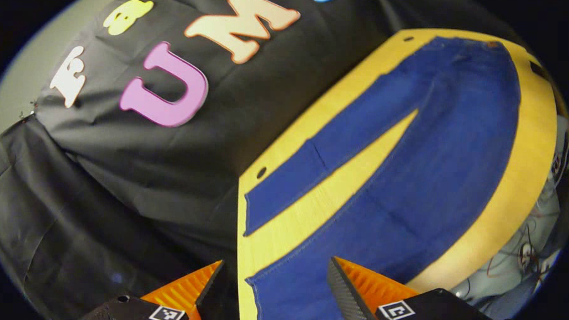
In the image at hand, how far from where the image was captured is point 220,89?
0.632 meters

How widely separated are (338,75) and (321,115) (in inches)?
9.31

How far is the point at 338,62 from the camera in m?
0.671

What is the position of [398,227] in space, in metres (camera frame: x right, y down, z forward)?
(0.158, 0.099, 0.229)

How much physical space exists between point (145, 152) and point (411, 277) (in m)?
0.819

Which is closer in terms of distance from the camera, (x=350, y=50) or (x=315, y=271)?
(x=315, y=271)

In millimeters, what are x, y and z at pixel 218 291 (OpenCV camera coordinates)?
(-40, 91, 94)

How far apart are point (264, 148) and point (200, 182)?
0.973 ft

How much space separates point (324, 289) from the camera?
239 mm

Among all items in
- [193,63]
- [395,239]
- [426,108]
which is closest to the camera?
[395,239]

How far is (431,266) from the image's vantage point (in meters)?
0.155

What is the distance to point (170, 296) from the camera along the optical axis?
0.067 metres

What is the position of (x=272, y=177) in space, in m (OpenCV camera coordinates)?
(-0.037, 0.060, 0.617)

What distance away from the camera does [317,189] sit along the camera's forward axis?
1.394 ft

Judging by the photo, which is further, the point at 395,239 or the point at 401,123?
the point at 401,123

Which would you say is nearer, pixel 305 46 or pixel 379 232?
pixel 379 232

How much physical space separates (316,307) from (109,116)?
857 mm

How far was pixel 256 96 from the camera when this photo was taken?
0.681 meters

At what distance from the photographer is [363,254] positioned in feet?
0.788

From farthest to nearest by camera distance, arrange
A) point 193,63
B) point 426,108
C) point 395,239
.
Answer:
point 193,63 > point 426,108 > point 395,239

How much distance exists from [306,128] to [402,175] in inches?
16.39

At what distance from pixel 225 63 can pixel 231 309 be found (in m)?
0.931

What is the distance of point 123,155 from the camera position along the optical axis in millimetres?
578
